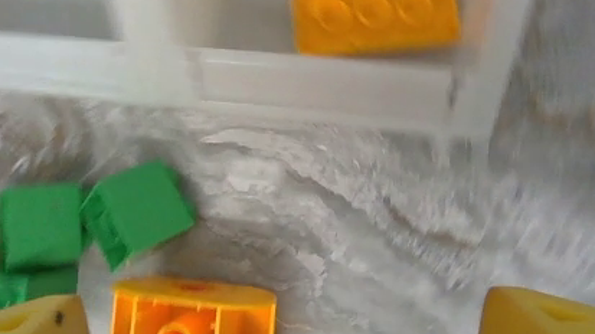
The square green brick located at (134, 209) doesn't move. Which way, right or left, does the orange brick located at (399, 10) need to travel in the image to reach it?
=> left
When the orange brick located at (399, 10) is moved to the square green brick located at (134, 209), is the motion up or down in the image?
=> down
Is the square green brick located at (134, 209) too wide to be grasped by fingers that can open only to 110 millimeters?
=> no
